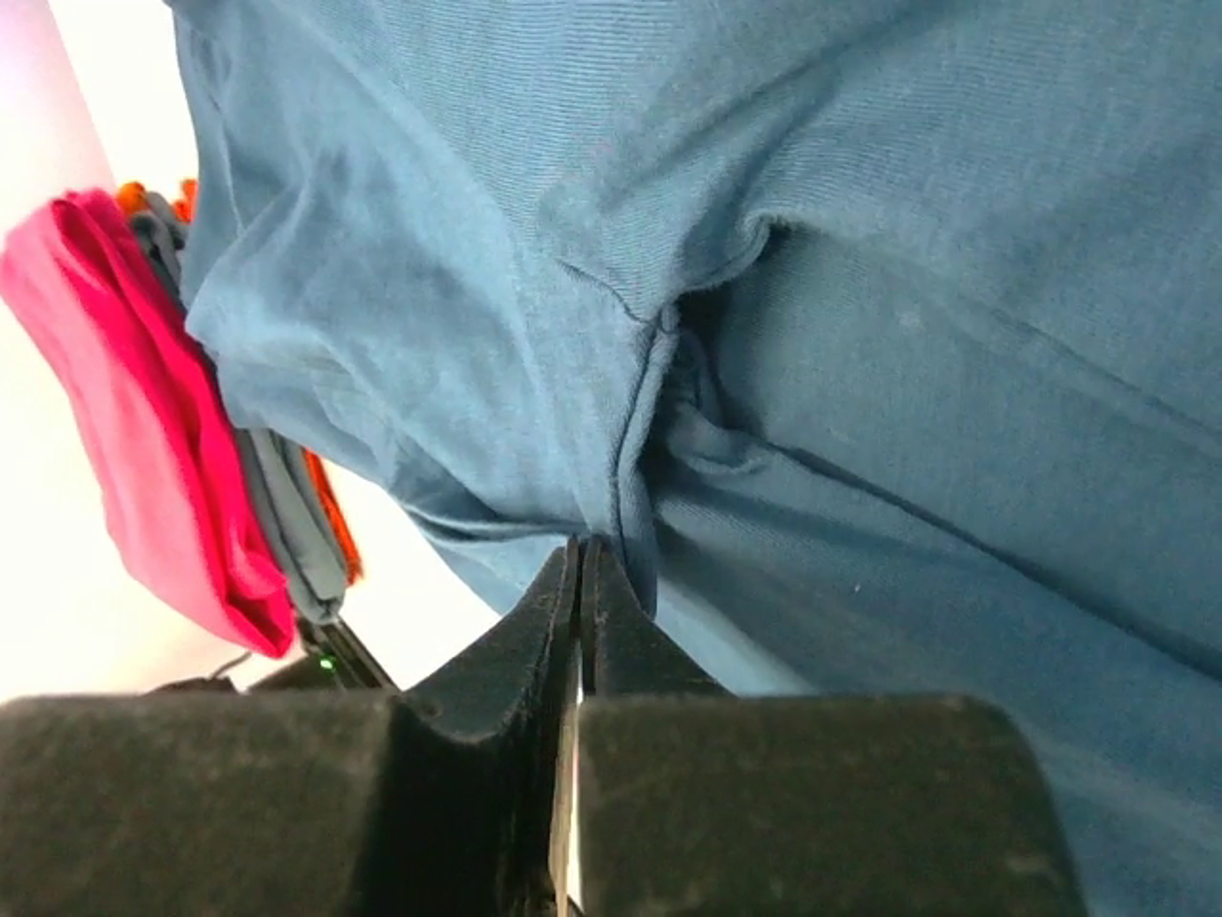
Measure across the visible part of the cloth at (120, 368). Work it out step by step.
True size ≈ 21.1 cm
Edge pixels: (46, 205), (249, 647)
Apparent size = √((249 − 46)² + (647 − 205)²) = 486 px
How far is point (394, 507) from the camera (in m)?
0.314
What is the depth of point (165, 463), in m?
0.329
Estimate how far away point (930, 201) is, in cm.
8.6
